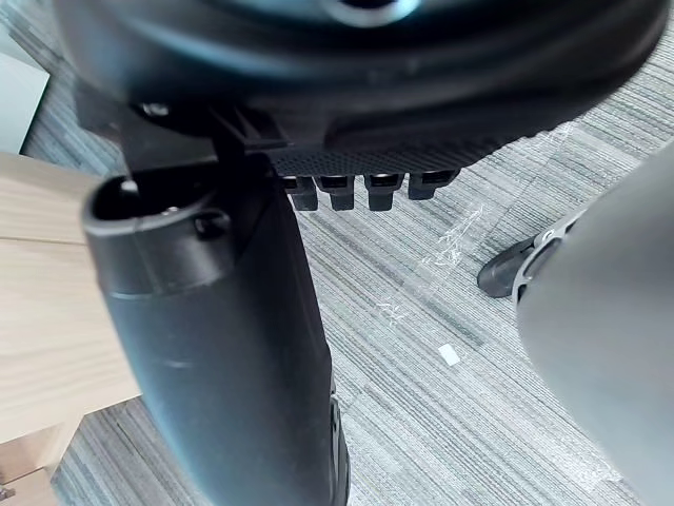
The estimated depth of the spot at pixel <223, 265> from the camera is 46 millimeters.
The depth of the spot at pixel <73, 383> is 337 millimeters.
Seen from the camera, the spot at pixel <340, 468> lies at a depth of 90 millimeters.
